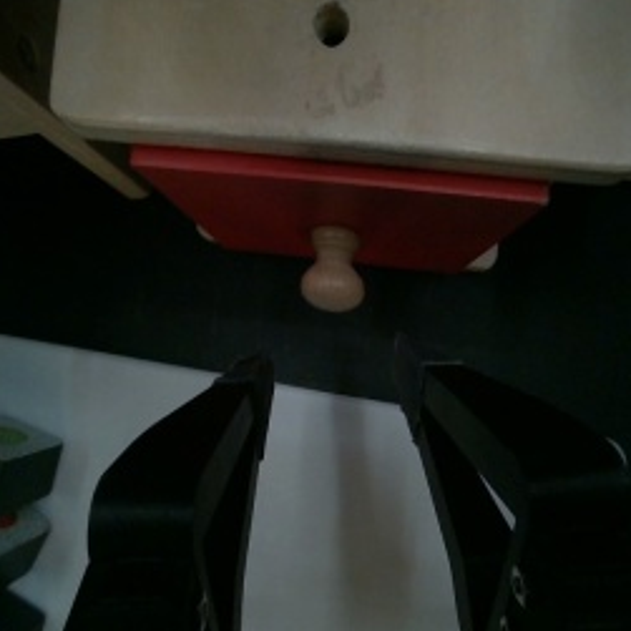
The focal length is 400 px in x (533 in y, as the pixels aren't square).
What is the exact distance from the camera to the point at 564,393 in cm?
20.3

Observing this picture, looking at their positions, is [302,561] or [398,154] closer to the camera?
[398,154]

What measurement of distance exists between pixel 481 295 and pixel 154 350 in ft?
0.601

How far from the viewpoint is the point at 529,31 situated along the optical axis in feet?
0.341

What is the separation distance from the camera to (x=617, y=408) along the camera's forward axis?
19.9cm

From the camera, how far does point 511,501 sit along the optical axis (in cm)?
7.8

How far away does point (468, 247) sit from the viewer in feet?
0.539

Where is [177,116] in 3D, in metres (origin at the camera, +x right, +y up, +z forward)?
(-0.040, 0.043, 0.114)

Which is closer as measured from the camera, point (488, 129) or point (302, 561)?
point (488, 129)

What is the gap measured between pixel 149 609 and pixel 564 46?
0.446ft

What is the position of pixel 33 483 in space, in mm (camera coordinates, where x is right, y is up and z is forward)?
(-146, -65, 203)

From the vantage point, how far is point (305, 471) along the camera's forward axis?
208 millimetres

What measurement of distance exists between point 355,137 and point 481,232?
0.064 meters

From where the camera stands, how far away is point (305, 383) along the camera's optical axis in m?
0.216

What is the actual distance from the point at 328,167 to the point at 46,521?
8.26 inches

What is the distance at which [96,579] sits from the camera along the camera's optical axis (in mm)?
71

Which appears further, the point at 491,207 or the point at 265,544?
the point at 265,544

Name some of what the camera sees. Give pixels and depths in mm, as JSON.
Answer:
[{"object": "pale wooden box", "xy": [345, 69], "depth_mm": 109}, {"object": "drawer handle", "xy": [330, 277], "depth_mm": 162}]
